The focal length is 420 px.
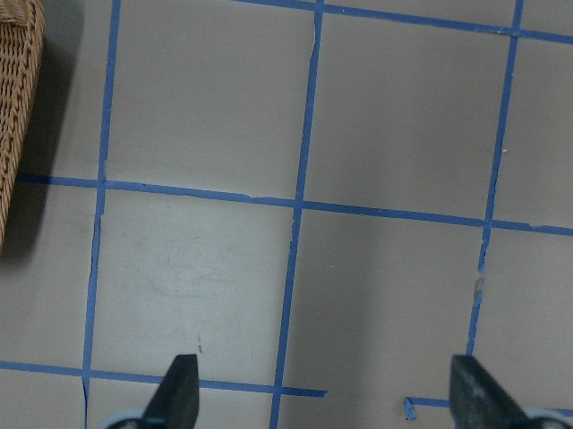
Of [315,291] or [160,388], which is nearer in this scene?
[160,388]

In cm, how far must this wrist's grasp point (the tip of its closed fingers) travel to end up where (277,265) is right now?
36.0

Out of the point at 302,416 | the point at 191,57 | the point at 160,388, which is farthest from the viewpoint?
the point at 302,416

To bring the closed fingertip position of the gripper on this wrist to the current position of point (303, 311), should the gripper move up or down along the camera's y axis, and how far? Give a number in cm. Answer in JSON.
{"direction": "down", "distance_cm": 6.3}

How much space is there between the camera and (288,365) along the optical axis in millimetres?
529

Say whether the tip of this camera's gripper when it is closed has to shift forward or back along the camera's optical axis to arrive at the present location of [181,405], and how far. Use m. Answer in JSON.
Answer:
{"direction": "back", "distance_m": 0.037}

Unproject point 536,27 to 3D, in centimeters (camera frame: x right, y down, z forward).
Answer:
(30.7, -23.5, 51.2)

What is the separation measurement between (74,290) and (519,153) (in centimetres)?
58.1

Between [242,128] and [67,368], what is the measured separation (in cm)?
37.2

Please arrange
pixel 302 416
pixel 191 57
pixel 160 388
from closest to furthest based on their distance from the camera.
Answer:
pixel 160 388 < pixel 191 57 < pixel 302 416

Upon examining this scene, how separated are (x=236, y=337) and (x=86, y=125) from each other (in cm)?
31.8

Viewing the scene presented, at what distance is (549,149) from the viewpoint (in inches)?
20.57

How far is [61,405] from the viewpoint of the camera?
0.522 m

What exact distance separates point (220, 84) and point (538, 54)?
15.57 inches

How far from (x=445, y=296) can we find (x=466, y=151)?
0.185m

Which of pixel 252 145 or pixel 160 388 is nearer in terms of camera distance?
pixel 160 388

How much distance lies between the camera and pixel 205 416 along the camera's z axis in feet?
1.736

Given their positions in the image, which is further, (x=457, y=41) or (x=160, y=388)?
(x=457, y=41)

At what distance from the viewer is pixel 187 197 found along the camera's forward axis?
1.674 ft

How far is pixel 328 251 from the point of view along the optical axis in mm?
521

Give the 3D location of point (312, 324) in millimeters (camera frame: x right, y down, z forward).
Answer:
(30, 138, 526)

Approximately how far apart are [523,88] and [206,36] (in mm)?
396

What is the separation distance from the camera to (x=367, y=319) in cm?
52.8

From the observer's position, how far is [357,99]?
51.0cm

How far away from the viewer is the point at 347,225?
52.0cm

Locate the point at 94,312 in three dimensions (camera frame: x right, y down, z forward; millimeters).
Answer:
(-241, 120, 515)

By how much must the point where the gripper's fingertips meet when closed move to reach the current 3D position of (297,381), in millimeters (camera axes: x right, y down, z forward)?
(-1, 154, 370)
